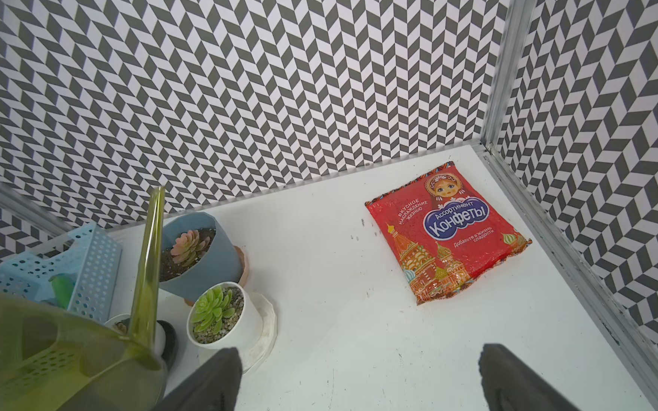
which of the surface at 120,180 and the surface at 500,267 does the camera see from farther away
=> the surface at 120,180
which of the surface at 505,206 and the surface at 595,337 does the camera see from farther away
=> the surface at 505,206
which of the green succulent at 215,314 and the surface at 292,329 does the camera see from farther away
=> the surface at 292,329
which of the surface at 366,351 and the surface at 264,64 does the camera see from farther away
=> the surface at 264,64
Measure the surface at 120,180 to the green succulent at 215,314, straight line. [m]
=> 0.497 metres
